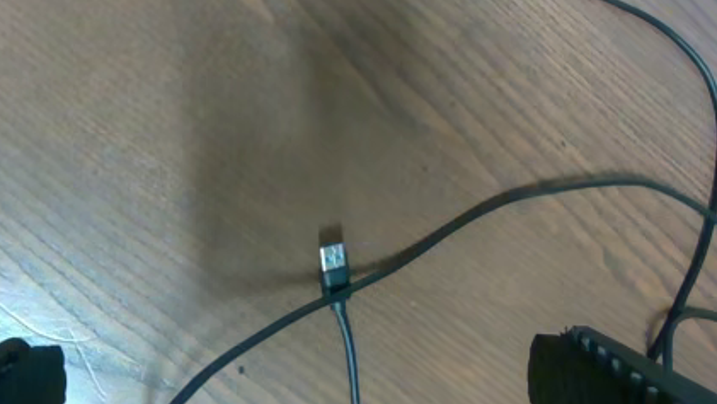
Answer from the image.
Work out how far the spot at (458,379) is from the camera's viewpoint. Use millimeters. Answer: 312 mm
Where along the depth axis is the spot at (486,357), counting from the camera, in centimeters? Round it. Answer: 32 cm
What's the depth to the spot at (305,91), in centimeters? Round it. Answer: 29 cm
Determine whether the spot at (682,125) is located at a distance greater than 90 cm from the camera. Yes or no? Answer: no
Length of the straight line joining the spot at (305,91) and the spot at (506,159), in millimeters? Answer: 126 mm
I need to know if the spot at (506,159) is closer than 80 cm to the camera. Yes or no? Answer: yes
